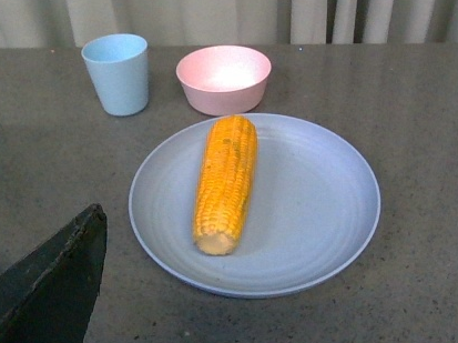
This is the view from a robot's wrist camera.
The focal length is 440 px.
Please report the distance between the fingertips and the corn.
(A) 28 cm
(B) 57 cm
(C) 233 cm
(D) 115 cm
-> A
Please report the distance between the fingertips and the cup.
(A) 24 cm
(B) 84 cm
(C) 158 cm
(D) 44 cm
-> D
